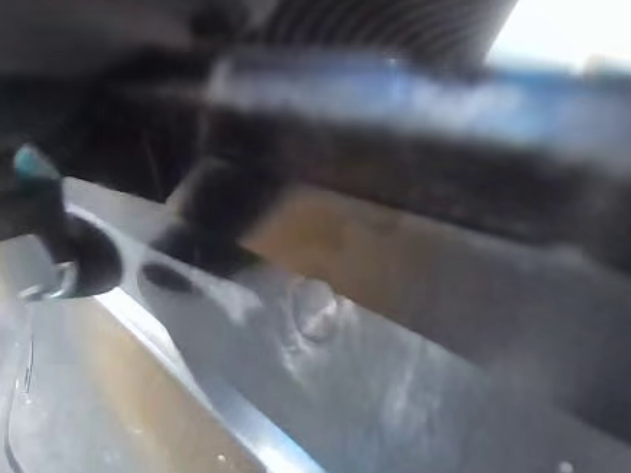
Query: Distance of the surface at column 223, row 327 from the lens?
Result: 7.4 centimetres or so.
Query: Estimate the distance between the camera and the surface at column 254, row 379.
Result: Approximately 7.2 centimetres.
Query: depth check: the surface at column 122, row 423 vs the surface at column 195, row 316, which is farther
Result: My answer is the surface at column 122, row 423.
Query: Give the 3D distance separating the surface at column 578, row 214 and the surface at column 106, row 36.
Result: Around 4.9 centimetres.
